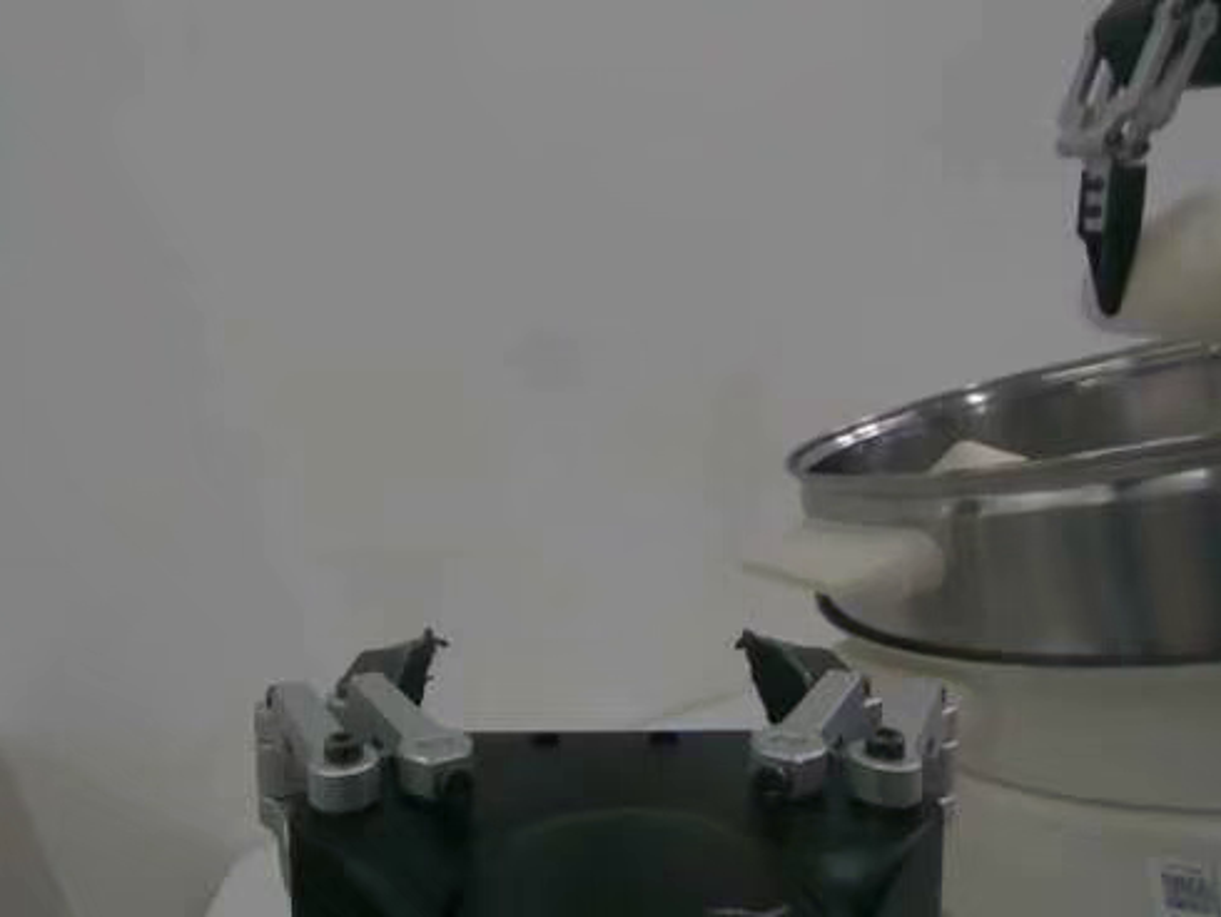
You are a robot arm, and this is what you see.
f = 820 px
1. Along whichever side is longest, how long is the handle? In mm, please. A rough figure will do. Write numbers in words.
eighty-two millimetres
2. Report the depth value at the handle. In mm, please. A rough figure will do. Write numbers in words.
three hundred seven millimetres
